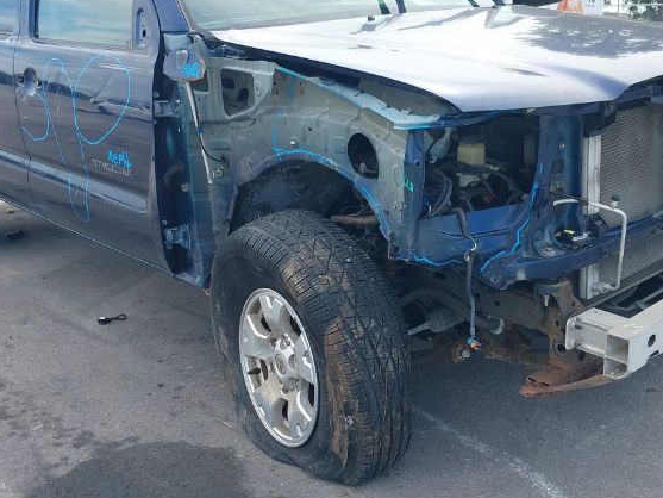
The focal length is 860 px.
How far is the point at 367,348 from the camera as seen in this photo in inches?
108

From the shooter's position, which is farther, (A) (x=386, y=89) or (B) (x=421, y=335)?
(B) (x=421, y=335)

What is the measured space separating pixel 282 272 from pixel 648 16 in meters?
21.4

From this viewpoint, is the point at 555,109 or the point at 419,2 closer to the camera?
the point at 555,109

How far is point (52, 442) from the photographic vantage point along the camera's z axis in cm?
346

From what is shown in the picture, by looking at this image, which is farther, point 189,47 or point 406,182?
point 189,47

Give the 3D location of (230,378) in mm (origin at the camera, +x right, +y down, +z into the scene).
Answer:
(-387, 496, 3344)

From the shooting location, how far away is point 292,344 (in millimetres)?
3026

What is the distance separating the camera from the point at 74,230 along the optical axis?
431 centimetres

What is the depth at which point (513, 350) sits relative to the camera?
3.17 metres

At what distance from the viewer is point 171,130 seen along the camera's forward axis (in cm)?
338

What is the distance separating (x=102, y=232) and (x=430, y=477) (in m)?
1.89

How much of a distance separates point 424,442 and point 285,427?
21.8 inches

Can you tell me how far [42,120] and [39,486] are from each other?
1800mm

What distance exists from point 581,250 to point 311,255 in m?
0.90

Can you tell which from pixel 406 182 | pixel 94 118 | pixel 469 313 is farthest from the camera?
pixel 94 118

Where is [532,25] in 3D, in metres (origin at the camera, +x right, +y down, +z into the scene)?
(0.83, -0.92, 3.48)

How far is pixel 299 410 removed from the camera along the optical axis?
10.0 ft

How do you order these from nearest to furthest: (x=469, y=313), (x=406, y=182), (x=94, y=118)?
(x=406, y=182) < (x=469, y=313) < (x=94, y=118)

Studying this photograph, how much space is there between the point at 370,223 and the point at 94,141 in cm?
143

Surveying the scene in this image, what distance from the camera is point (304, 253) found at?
9.38 feet

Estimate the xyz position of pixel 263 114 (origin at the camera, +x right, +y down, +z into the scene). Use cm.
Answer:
(-25, -49, 311)

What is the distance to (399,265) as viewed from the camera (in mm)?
3338
